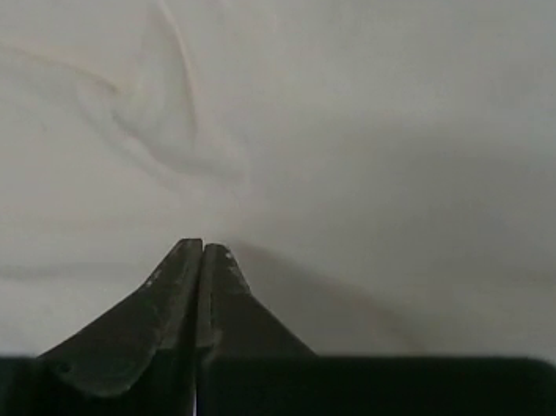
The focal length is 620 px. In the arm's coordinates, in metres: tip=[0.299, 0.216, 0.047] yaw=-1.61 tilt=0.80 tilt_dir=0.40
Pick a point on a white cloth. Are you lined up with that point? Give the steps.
White cloth: pixel (402, 51)
Spot straight below the gripper: (245, 234)
Offset right in the picture ≈ 0.041 m
Offset up in the picture ≈ 0.051 m
Picture right, in the arm's axes = (cos(yaw), sin(yaw)) = (cos(-1.61), sin(-1.61)) = (-0.039, -0.999)
Picture up, in the arm's axes = (-sin(yaw), cos(yaw)) = (0.999, -0.039)
Move = offset right × picture right + offset up × picture up = 0.041 × (-0.039, -0.999) + 0.051 × (0.999, -0.039) = (0.049, -0.043) m
New position = tip + move = (0.299, 0.216) + (0.049, -0.043) = (0.348, 0.173) m
Length of the move = √(0.049² + (-0.043)²) = 0.065 m
Lined up (within 0.02 m)? 0.065 ≥ 0.02, so no
